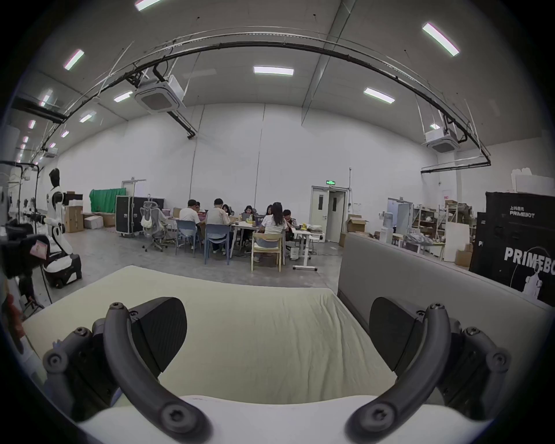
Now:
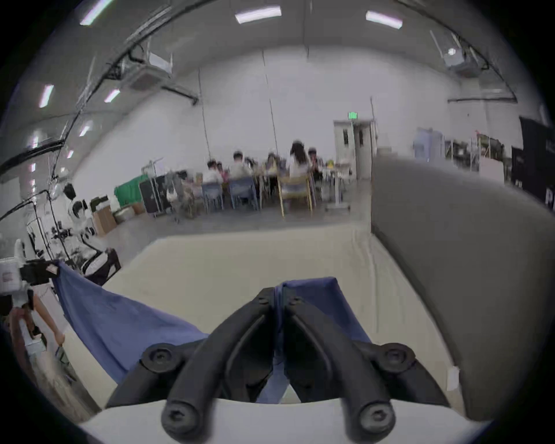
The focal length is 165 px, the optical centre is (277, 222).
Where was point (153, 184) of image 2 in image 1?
[130, 203]
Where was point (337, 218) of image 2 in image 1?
[303, 278]
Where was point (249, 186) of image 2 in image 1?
[224, 234]
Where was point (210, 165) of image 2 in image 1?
[190, 204]
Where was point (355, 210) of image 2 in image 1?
[321, 272]
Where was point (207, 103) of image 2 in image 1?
[201, 141]
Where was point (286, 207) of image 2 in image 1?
[255, 260]
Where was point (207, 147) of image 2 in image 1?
[190, 183]
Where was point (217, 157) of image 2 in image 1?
[197, 196]
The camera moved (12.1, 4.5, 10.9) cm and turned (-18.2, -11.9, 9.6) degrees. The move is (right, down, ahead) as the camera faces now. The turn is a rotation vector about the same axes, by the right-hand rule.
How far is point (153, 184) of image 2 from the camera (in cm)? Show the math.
Same point in image 1: (130, 203)
Lens distortion: too large to triangulate
Depth by eye ≈ 412.2 cm
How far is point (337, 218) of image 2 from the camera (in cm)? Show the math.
Same point in image 1: (303, 278)
Lens distortion: small
Corrected for the turn = (303, 278) rotated by (18.2, 11.9, -9.6) degrees = (343, 217)
Parallax in x = 343 - 337 = 6 px, too small to triangulate
Depth by eye ≈ 261.9 cm
